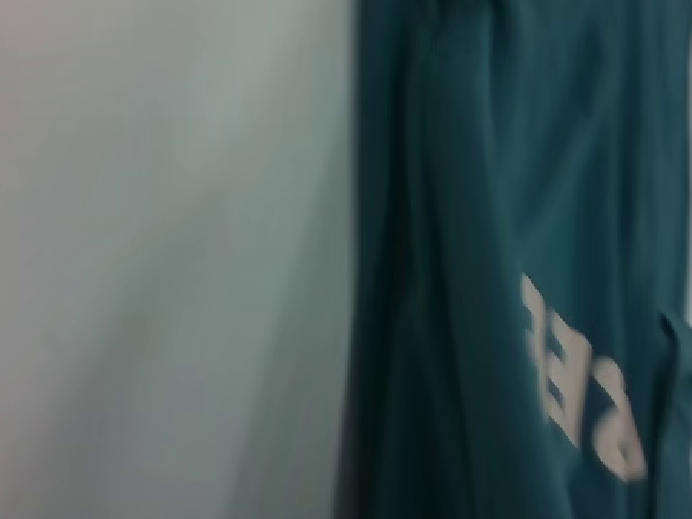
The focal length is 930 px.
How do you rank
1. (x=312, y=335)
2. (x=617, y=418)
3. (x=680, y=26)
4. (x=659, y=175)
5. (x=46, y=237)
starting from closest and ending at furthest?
(x=46, y=237), (x=312, y=335), (x=617, y=418), (x=659, y=175), (x=680, y=26)

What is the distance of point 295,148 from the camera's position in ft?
0.767

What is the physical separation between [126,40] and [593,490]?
0.913 ft

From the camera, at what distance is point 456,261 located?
9.35 inches

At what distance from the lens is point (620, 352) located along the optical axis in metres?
0.406

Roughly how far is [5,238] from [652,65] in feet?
1.616

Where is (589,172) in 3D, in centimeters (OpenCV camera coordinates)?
(11.0, -3.9, 43.1)

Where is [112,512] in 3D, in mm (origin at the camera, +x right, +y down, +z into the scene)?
(-42, 45, 164)

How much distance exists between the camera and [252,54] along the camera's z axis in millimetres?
222

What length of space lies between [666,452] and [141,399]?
317mm

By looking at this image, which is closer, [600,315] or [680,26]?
[600,315]

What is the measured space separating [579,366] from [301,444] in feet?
0.682

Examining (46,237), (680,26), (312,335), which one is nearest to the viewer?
(46,237)

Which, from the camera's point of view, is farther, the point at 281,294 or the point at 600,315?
the point at 600,315

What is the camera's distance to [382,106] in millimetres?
261

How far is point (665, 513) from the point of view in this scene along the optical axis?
0.412m

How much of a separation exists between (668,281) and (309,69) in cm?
38.0

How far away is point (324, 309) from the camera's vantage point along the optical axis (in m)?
0.237

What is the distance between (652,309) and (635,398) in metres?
0.058

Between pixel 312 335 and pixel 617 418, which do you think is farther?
pixel 617 418

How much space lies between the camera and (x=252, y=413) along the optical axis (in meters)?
0.205

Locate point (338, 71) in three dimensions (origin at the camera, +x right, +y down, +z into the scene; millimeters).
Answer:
(-2, -51, 258)

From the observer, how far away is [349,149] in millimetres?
258
